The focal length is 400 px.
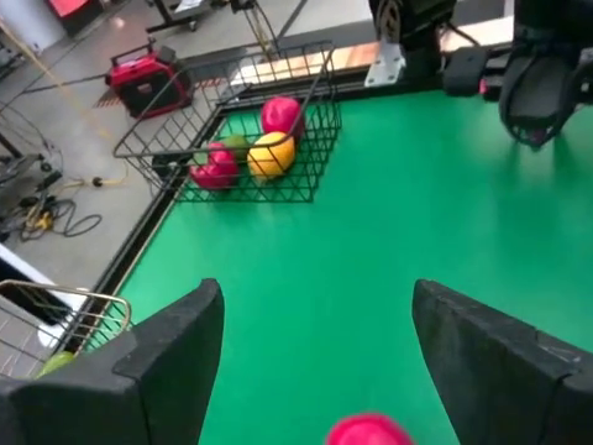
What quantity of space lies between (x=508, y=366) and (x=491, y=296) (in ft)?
1.054

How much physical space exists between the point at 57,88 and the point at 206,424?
473.8cm

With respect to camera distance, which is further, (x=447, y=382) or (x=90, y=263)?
(x=90, y=263)

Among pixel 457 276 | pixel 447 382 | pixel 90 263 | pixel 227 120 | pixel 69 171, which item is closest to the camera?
pixel 447 382

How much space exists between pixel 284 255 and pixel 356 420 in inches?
8.80

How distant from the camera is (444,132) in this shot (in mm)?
514

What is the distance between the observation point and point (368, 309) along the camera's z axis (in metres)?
0.388

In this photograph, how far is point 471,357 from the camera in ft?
0.258

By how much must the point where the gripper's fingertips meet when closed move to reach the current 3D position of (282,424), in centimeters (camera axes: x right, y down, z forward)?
(-1.9, 15.5, 23.3)

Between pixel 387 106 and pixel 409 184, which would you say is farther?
pixel 387 106

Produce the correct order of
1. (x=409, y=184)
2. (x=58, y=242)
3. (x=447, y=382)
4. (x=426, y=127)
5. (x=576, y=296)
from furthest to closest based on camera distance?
(x=58, y=242) > (x=426, y=127) > (x=409, y=184) > (x=576, y=296) > (x=447, y=382)

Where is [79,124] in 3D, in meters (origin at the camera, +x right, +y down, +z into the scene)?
(-1.839, -0.832, 3.320)

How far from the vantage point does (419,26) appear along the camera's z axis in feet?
1.758

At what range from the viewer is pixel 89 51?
4267 mm

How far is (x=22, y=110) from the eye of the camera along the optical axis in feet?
13.138

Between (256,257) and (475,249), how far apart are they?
241 mm

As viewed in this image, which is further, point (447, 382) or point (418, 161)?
point (418, 161)

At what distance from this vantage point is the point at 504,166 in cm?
44.5

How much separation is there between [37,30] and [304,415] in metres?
5.681

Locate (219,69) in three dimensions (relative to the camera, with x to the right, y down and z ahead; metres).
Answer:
(-0.575, -1.131, 2.953)

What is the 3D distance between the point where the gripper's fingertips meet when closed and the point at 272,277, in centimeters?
35.1

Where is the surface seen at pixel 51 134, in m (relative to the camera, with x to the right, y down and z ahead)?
(-2.133, -0.768, 3.392)

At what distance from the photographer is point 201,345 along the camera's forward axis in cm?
8.4

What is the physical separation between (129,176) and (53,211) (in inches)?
22.18

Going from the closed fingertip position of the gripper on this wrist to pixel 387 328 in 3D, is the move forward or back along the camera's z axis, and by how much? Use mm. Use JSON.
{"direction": "forward", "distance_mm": 259}

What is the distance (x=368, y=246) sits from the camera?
43.8 centimetres

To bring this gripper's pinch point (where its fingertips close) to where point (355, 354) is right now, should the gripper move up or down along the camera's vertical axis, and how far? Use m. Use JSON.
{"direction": "down", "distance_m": 0.099}
